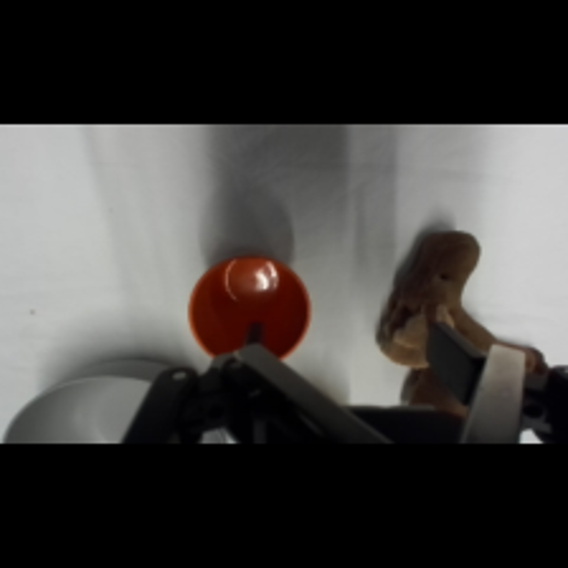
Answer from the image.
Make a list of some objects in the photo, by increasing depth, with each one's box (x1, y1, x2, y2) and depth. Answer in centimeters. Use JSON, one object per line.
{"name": "brown plush toy", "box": [378, 231, 548, 413], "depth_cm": 24.6}
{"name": "orange bowl", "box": [188, 256, 312, 358], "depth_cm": 27.6}
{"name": "white bowl", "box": [5, 360, 167, 444], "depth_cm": 29.3}

